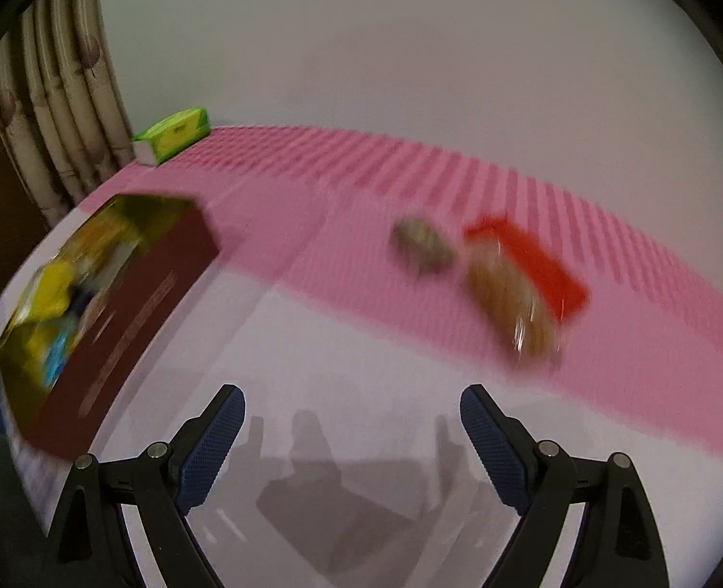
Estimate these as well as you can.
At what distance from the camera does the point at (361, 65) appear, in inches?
12.3 inches
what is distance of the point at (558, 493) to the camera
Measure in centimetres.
4.7 centimetres
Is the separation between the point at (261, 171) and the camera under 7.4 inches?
no
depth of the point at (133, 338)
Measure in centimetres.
15.8 centimetres
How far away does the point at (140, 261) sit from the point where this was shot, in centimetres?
15.6 centimetres
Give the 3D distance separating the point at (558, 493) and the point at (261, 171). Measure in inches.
14.9 inches
